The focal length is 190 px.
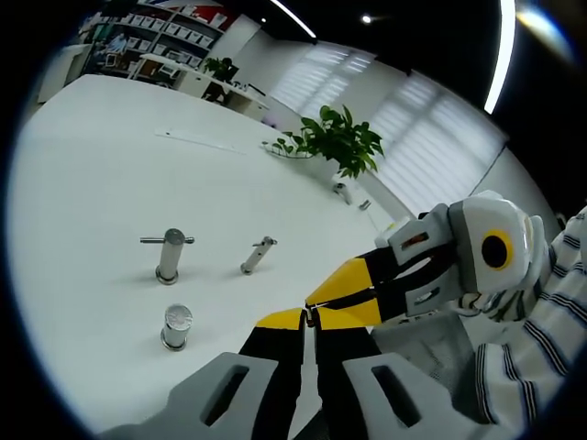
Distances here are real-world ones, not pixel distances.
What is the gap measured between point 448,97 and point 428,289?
3.02 meters

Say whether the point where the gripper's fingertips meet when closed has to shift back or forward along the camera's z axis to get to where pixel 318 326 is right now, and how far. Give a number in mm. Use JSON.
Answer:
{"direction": "back", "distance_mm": 32}

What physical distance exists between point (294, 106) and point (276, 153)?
2.94 metres

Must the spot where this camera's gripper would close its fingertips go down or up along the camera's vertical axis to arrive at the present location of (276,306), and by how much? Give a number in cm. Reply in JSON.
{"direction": "down", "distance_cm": 5.1}

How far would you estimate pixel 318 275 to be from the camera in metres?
0.35

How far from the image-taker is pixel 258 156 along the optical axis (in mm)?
615

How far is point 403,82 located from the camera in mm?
2031

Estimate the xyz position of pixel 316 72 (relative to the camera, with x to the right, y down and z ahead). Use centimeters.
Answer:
(18.6, -281.2, 281.2)

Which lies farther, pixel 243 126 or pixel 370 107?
pixel 370 107

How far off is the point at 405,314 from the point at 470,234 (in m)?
0.08

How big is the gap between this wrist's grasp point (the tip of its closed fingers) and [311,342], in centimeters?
14.6

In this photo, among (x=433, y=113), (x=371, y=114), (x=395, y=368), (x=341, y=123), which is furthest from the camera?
(x=371, y=114)

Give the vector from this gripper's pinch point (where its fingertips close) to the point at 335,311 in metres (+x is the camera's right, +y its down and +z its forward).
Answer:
(0.013, -0.009, -0.014)

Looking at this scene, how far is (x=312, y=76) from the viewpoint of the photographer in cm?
286.2

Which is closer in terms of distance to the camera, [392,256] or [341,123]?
[392,256]

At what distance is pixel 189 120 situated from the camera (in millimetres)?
474

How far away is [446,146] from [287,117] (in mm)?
2646

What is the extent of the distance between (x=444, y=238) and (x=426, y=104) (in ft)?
9.39

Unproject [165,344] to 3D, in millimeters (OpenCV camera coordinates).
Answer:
(-126, 108, 113)

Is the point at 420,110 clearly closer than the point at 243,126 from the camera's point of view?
No

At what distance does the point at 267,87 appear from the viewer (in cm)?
343.6

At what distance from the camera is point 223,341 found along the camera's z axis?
0.515 ft

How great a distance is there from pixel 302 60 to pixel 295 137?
12.290 feet

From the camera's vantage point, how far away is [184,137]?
1.272 ft

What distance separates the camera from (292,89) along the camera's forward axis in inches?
121.92

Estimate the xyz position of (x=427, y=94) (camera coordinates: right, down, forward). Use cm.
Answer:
(168.5, -180.0, 186.4)

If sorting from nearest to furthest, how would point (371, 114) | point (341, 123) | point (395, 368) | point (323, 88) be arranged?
1. point (395, 368)
2. point (341, 123)
3. point (371, 114)
4. point (323, 88)
